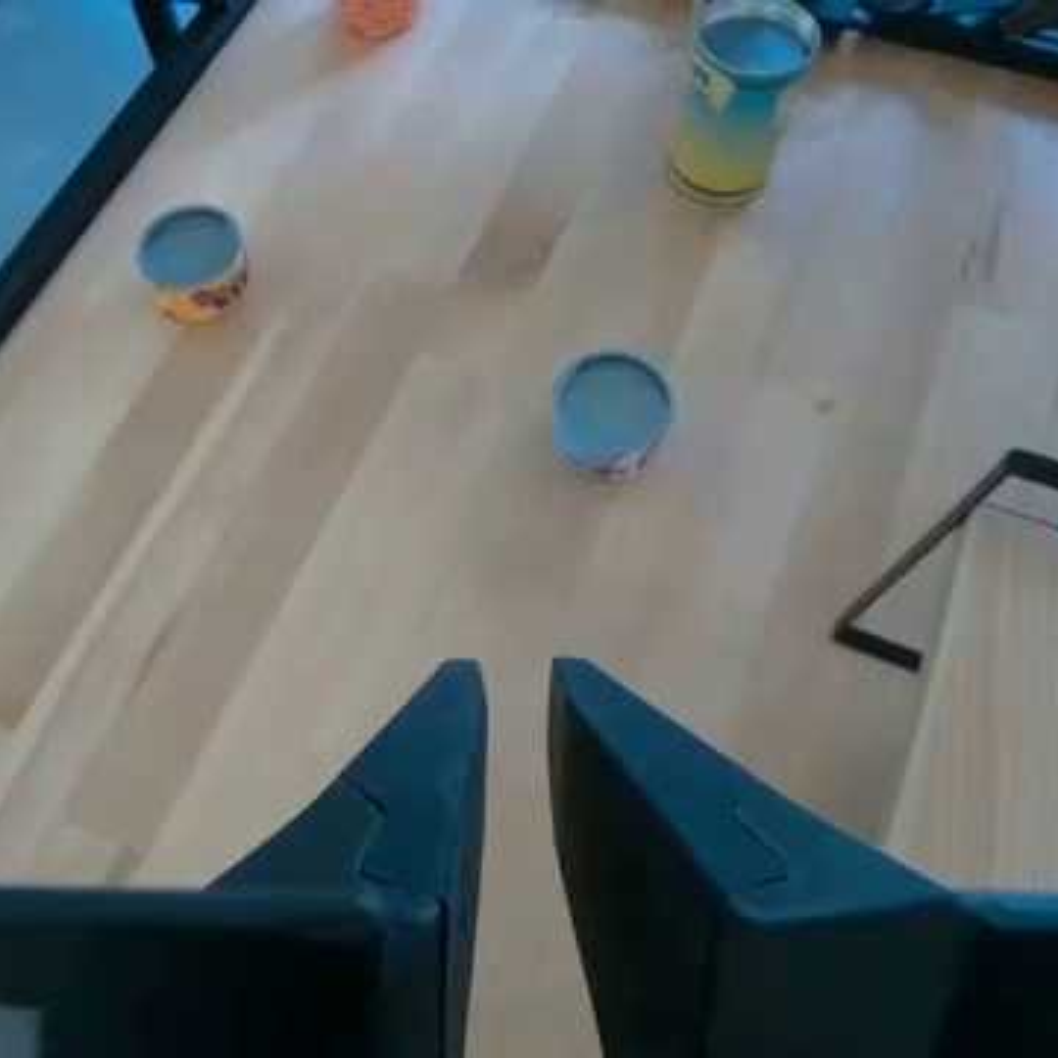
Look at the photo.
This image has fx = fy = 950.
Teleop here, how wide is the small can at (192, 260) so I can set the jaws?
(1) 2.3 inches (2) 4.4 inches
1
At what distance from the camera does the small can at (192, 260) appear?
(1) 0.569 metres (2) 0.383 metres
1
